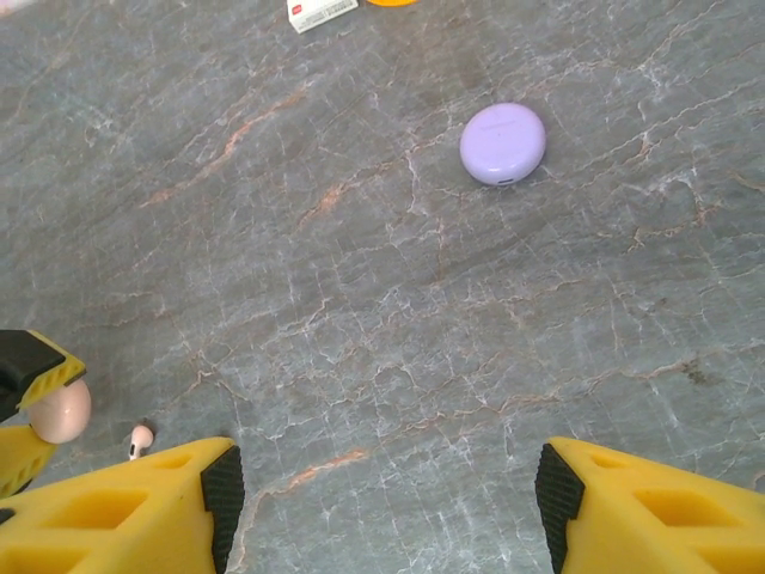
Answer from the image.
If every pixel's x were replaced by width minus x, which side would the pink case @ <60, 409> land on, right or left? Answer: Right
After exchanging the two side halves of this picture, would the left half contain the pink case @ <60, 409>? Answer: No
